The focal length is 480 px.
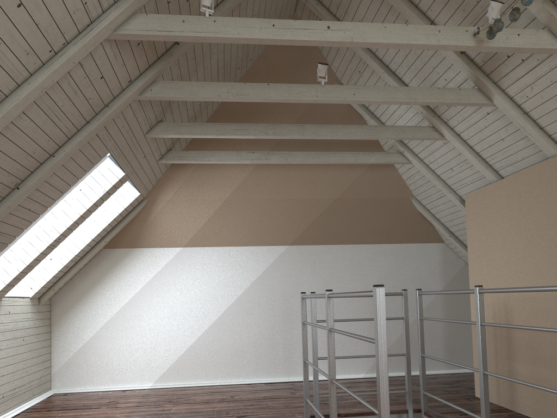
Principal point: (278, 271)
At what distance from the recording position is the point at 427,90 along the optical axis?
2.72 metres

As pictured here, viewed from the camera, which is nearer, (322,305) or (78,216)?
(78,216)

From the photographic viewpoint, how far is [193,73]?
9.73 feet

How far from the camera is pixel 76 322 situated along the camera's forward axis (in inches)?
171

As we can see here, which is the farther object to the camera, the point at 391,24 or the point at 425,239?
the point at 425,239

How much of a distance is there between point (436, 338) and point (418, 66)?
2689mm

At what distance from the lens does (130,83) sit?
245cm

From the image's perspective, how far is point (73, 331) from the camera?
4.35m

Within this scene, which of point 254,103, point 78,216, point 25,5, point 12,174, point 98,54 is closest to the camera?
point 25,5

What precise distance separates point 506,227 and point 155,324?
3036 millimetres

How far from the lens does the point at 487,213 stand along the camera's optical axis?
3415mm

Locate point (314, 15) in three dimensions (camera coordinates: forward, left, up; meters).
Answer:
(3.40, -0.25, 1.82)

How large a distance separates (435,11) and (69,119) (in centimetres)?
199

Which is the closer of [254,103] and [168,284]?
[254,103]

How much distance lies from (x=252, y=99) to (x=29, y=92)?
117 centimetres

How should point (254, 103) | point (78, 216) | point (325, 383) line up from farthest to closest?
1. point (325, 383)
2. point (254, 103)
3. point (78, 216)

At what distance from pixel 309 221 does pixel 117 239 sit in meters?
1.78

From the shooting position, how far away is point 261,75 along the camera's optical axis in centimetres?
375

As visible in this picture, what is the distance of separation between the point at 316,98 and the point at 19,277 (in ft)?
7.70

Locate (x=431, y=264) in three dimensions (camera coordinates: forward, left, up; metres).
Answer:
(4.79, -1.53, 0.06)

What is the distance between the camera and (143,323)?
442 centimetres

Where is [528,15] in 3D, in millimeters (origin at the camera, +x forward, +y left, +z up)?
(2223, -1161, 1188)

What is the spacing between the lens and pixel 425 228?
4696mm
